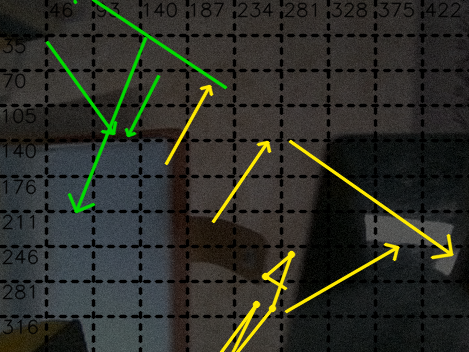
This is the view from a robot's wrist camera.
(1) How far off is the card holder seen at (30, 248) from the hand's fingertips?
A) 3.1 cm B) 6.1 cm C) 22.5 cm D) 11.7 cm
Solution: D
